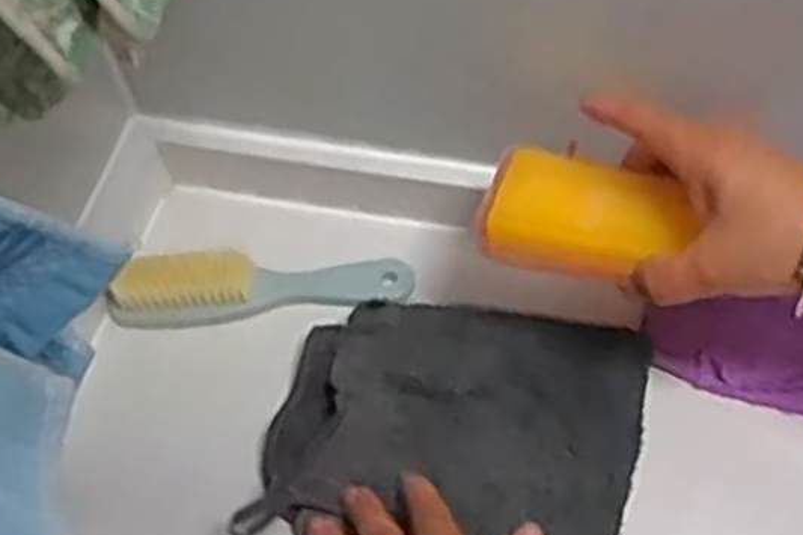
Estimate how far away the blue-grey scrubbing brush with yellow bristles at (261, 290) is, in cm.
65.2
